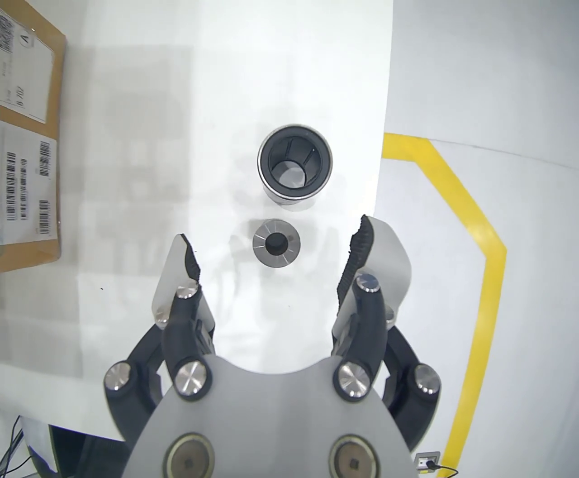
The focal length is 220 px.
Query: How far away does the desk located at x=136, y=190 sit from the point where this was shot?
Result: 21.2 cm.
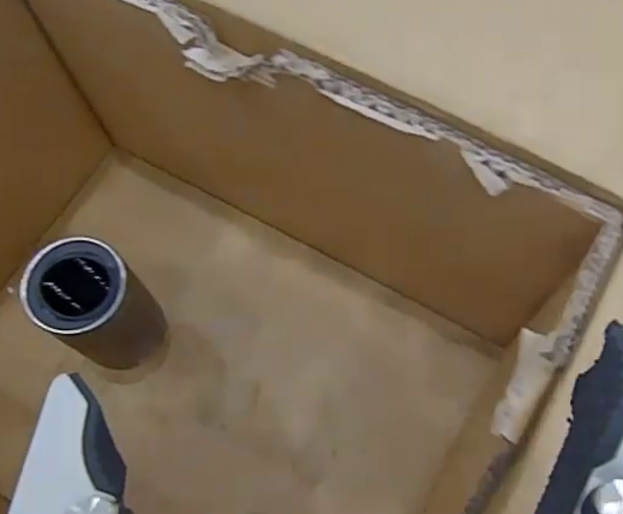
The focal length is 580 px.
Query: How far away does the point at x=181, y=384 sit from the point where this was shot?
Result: 33.3 cm.
